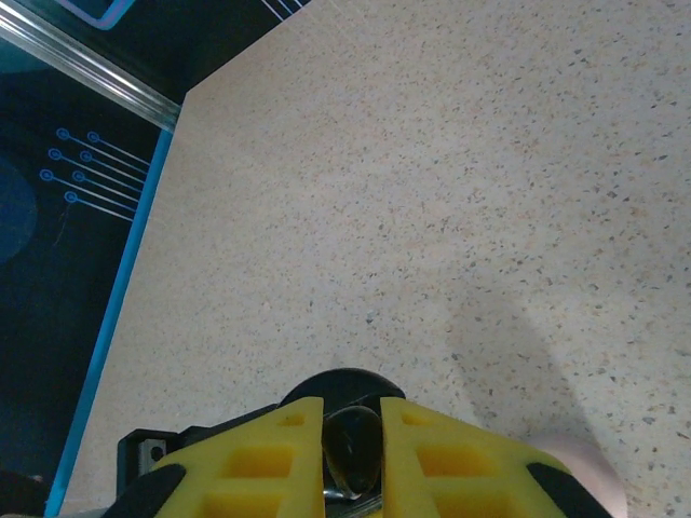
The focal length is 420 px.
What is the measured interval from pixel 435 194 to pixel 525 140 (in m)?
0.067

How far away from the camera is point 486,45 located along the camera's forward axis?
317mm

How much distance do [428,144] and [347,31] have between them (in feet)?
0.704

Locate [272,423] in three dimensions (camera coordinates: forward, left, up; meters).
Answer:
(0.077, 0.014, -0.029)

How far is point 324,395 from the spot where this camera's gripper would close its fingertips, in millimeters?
32

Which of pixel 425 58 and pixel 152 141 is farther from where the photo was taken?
pixel 152 141

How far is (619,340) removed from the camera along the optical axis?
0.200 meters

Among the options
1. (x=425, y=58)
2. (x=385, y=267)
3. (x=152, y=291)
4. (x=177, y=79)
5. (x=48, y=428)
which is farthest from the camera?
(x=177, y=79)

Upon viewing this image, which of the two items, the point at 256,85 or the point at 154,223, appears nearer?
the point at 256,85

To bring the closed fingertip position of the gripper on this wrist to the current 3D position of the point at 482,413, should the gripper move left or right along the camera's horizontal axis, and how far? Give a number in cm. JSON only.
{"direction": "right", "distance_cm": 7.3}

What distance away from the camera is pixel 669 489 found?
172 millimetres

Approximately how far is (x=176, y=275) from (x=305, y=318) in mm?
254

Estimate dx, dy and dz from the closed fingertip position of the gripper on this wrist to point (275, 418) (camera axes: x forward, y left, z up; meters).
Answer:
(-0.014, 0.015, 0.005)

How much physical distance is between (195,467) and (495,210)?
0.243 metres

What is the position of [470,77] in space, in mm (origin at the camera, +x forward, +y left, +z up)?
(318, -93, 141)

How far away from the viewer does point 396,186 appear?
0.330 m

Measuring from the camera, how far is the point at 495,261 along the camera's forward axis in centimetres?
25.6

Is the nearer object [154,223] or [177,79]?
[154,223]

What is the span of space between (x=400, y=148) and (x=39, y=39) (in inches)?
24.83

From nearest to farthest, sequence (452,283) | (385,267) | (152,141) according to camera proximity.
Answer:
1. (452,283)
2. (385,267)
3. (152,141)

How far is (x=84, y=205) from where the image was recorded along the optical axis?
0.669m

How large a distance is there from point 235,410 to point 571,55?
369 mm

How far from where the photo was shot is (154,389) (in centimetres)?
46.9

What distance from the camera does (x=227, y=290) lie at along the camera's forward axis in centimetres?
43.8

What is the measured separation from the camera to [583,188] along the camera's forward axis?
235 millimetres

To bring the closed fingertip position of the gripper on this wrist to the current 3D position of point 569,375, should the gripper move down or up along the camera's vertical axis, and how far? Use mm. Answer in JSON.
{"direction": "down", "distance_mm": 21}

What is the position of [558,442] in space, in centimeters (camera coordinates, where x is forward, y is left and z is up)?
(18.9, -9.5, -8.1)
